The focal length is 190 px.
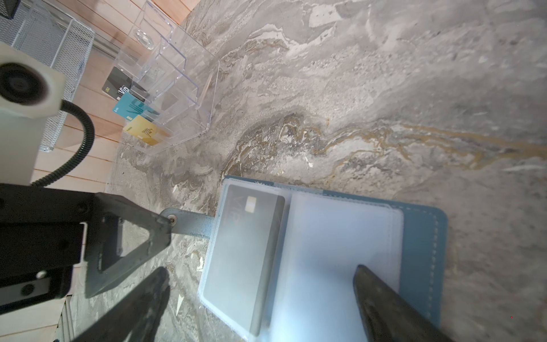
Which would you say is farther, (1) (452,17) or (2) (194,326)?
(2) (194,326)

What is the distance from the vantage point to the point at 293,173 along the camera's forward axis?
0.146 m

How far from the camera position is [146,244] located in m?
0.116

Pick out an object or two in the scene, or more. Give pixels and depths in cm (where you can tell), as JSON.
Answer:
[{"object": "black Vip card", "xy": [118, 84], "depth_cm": 30.2}, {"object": "teal credit card", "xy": [133, 107], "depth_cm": 31.4}, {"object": "dark credit card", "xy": [246, 251], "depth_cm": 13.8}, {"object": "clear acrylic rack", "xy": [177, 88]}]

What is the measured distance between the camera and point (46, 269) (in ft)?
0.413

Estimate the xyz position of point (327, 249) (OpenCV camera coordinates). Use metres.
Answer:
(0.037, 0.042, 0.104)

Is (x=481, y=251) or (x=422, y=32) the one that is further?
(x=422, y=32)

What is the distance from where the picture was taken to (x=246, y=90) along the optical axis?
0.215m

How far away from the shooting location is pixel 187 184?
0.251m

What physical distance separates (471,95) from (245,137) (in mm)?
155

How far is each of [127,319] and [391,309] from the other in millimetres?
92

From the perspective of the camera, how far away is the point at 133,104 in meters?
0.305

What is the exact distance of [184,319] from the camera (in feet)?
0.619

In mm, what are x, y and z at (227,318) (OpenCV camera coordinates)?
(-23, 101, 136)

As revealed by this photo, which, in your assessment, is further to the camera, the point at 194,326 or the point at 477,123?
the point at 194,326

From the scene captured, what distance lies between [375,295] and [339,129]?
0.090 m

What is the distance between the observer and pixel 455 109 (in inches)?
3.68

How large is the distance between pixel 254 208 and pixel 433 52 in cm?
13.8
